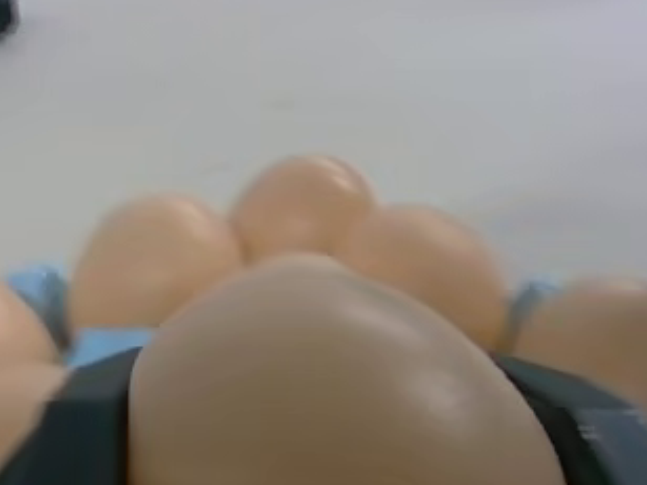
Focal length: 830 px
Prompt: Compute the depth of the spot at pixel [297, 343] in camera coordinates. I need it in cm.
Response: 7.2 centimeters.

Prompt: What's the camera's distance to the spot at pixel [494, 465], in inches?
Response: 2.7 inches.

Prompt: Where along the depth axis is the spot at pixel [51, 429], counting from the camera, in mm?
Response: 71 millimeters.

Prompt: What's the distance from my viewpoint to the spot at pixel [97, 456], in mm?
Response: 68 millimeters.

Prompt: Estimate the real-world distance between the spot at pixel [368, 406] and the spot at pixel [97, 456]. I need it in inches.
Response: 0.9 inches.

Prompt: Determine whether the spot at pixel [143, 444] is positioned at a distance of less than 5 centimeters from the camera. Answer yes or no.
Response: No.

